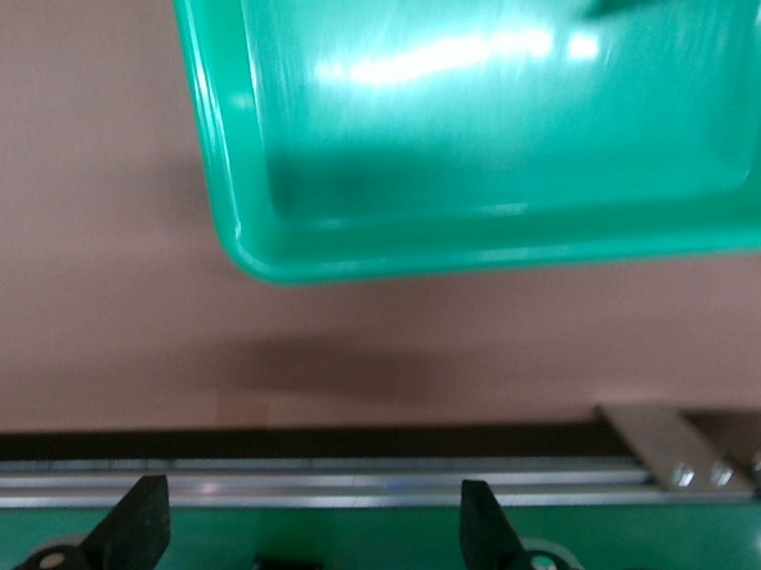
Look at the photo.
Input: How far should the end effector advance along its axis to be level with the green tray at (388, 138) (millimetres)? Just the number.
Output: 71
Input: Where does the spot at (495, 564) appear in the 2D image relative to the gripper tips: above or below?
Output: below
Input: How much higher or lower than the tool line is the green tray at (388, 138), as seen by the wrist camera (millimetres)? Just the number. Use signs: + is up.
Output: 129
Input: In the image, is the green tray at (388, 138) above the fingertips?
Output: yes
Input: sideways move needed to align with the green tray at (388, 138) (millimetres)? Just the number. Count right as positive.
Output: 27
